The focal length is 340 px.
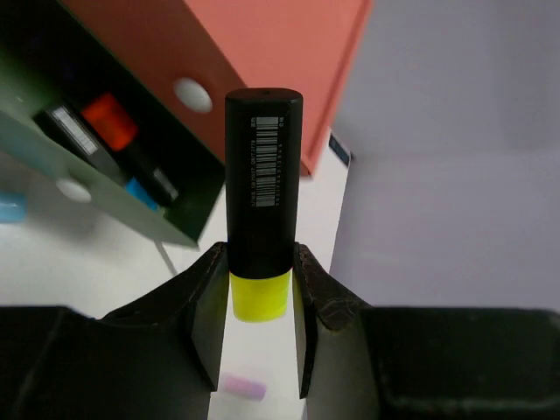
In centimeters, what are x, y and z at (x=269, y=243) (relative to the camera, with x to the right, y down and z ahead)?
(-0.1, 1.1, 12.9)

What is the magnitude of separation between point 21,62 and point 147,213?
0.406 ft

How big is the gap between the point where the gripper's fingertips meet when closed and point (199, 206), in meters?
0.153

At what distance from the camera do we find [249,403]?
54.3 cm

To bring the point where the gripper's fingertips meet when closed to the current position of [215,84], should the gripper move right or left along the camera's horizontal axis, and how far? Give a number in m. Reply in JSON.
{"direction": "left", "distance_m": 0.026}

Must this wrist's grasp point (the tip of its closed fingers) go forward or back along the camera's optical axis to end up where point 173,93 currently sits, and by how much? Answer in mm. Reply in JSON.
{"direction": "forward", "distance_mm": 58}

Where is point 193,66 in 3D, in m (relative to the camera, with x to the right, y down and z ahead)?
(-0.042, -0.078, 0.182)

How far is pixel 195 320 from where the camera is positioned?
74 millimetres

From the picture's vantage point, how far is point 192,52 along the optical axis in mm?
174

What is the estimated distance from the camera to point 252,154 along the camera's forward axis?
0.108 m

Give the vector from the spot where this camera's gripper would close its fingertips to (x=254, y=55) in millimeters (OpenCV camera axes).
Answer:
(-5, -105, 42)

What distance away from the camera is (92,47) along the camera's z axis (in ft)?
0.726

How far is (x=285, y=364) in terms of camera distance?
616mm

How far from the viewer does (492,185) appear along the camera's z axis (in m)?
0.676

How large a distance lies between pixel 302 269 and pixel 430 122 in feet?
2.118

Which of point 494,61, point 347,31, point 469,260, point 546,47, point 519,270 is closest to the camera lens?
point 347,31

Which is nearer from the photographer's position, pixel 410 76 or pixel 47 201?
pixel 47 201

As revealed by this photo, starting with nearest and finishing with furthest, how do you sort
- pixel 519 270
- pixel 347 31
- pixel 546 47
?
pixel 347 31, pixel 546 47, pixel 519 270

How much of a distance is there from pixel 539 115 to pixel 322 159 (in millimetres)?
373

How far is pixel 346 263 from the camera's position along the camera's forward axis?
2.580 ft

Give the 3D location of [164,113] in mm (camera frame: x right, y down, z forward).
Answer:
(-82, -76, 259)

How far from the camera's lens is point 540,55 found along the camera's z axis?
0.458 meters

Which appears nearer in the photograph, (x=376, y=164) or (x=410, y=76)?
(x=410, y=76)

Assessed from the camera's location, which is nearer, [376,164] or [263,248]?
[263,248]

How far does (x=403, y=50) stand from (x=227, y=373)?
540 mm

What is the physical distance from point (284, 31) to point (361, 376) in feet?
0.728

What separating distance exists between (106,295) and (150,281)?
0.053m
